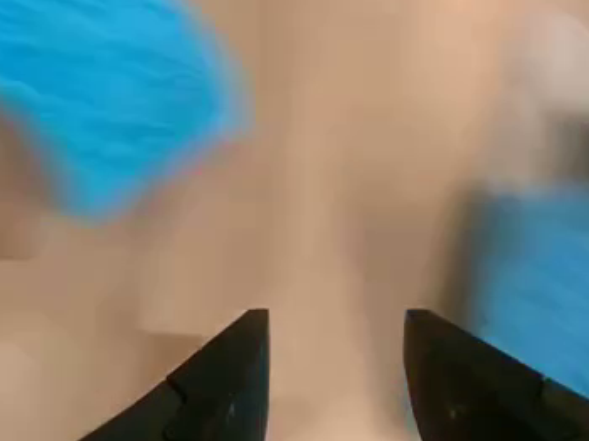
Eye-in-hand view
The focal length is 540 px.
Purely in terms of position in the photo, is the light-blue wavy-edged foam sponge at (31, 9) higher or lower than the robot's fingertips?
higher
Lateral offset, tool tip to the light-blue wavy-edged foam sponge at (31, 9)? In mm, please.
left: 87 mm
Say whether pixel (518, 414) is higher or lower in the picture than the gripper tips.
lower
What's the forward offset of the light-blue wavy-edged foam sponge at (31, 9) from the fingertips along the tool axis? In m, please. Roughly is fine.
about 0.07 m
